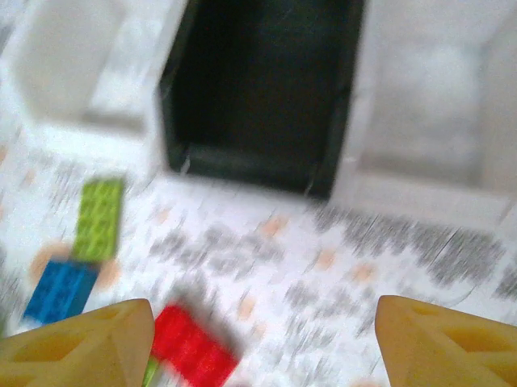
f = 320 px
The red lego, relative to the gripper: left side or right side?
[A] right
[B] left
B

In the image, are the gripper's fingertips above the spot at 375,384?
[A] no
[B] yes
B

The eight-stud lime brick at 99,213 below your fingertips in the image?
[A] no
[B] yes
A

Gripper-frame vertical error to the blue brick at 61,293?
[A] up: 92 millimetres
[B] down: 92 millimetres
B

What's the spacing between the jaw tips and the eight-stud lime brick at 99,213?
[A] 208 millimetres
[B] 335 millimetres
A

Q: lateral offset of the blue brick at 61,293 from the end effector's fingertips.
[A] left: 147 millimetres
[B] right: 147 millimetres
A

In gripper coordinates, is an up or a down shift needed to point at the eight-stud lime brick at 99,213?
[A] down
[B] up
A

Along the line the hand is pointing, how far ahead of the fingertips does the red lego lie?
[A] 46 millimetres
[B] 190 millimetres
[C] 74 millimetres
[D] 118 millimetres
C

